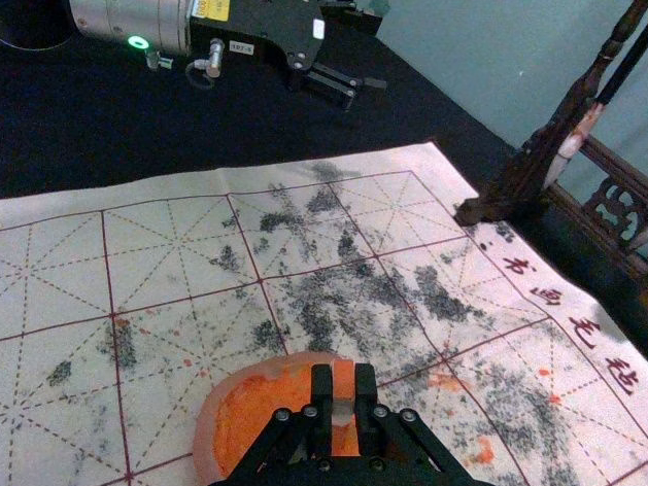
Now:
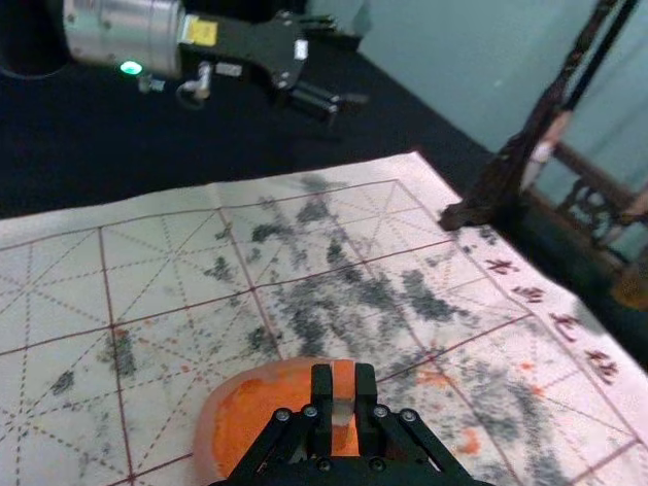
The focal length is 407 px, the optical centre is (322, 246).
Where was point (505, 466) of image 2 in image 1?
[520, 478]
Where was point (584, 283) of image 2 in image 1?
[607, 287]
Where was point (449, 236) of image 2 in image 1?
[465, 231]
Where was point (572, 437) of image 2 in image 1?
[590, 449]
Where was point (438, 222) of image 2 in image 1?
[453, 217]
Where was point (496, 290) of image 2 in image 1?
[512, 291]
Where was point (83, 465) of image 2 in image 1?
[79, 462]
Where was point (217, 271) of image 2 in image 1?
[224, 260]
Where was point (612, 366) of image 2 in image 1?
[633, 375]
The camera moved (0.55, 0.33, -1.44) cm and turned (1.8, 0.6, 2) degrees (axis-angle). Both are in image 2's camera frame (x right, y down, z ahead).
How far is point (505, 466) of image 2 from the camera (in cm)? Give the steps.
Match in image 1: (520, 478)
Lens distortion: small
Corrected for the turn = (520, 478) rotated by (-1.8, -0.6, -2) degrees = (527, 487)
Shift in x = 527 − 505 = 22 px
Pixels from centre = 527 − 322 = 205 px
Depth = (focal length × move right − pixels from centre × move ahead) ÷ shift = (407 × 0.55 − 205 × (-1.44)) ÷ 22 = (223.85 − (-295.2)) ÷ 22 = 519.05 ÷ 22 = 23.6 cm
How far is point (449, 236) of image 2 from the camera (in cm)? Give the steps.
Match in image 1: (465, 231)
Lens distortion: small
Corrected for the turn = (465, 231) rotated by (-1.8, -0.6, -2) degrees = (460, 239)
Shift in x = 460 − 449 = 11 px
Pixels from centre = 460 − 322 = 138 px
Depth = (focal length × move right − pixels from centre × move ahead) ÷ shift = (407 × 0.55 − 138 × (-1.44)) ÷ 11 = (223.85 − (-198.72)) ÷ 11 = 422.57 ÷ 11 = 38.4 cm
